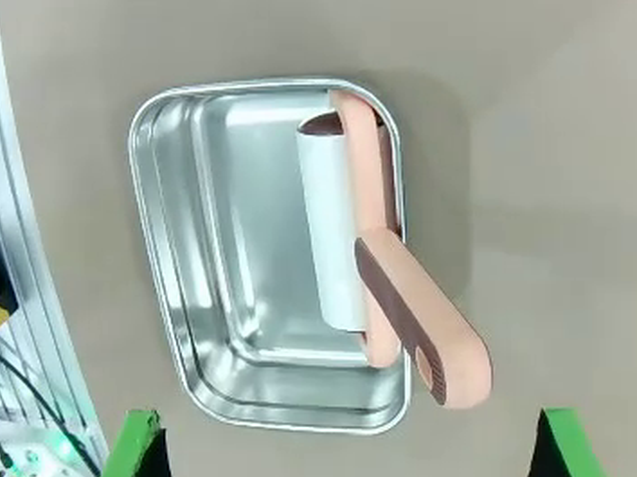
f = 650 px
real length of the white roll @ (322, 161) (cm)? Approx. 10.4 cm.
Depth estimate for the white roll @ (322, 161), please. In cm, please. Approx. 28.5 cm.
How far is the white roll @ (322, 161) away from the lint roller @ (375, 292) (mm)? Approx. 66 mm.
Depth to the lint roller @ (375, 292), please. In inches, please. Approx. 10.2 in.
